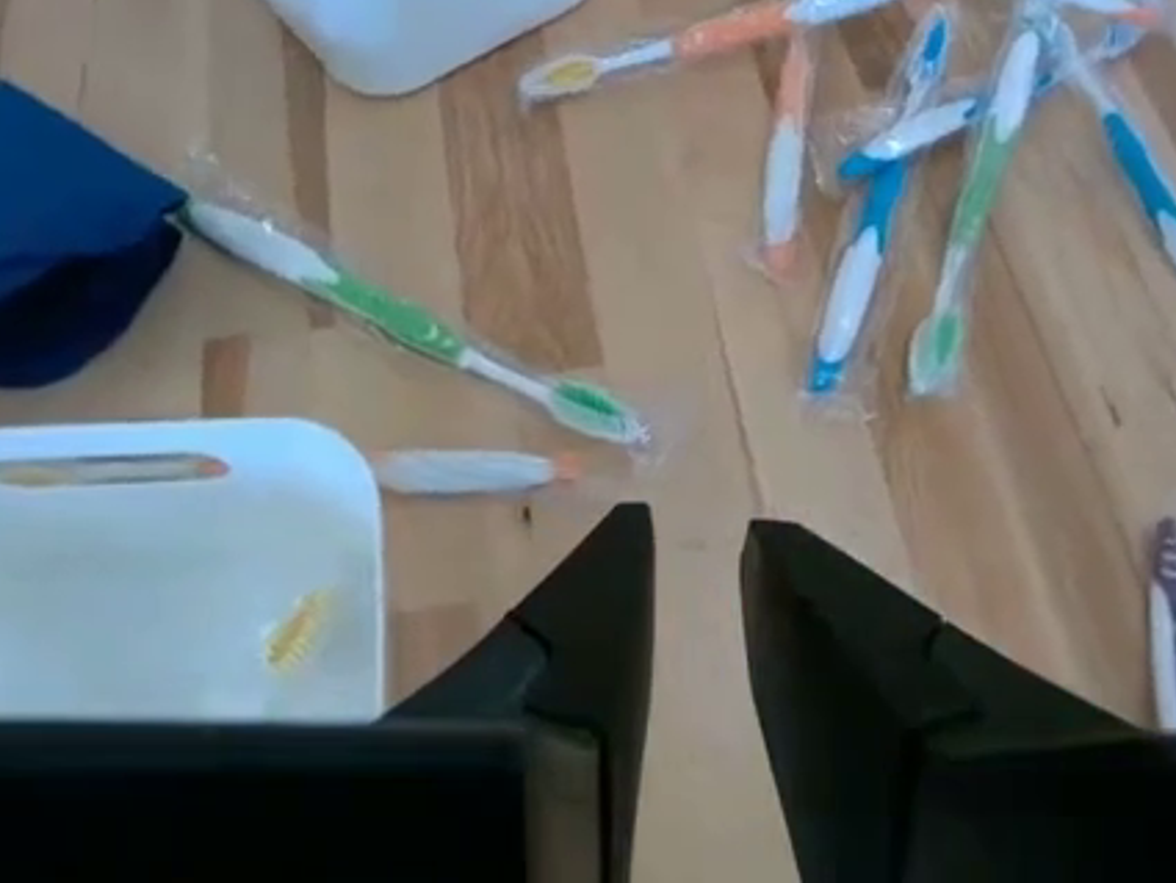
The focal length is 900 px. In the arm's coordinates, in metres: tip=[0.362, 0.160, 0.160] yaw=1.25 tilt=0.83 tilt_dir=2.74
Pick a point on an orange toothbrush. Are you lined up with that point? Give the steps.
Orange toothbrush: at (103, 471)
Where the gripper would land if lowered vertically: (601, 718)
Offset right in the picture ≈ -0.130 m
Offset up in the picture ≈ 0.049 m
Picture right, in the arm's axes = (cos(yaw), sin(yaw)) = (cos(1.25), sin(1.25)) = (0.315, 0.949)
Picture up, in the arm's axes = (-sin(yaw), cos(yaw)) = (-0.949, 0.315)
Move = offset right × picture right + offset up × picture up = -0.130 × (0.315, 0.949) + 0.049 × (-0.949, 0.315) = (-0.087, -0.108) m
Target = tip + move = (0.362, 0.160) + (-0.087, -0.108) = (0.275, 0.052) m
Length of the move = √((-0.087)² + (-0.108)²) = 0.139 m
Lined up (within 0.02 m)? 0.139 ≥ 0.02, so no
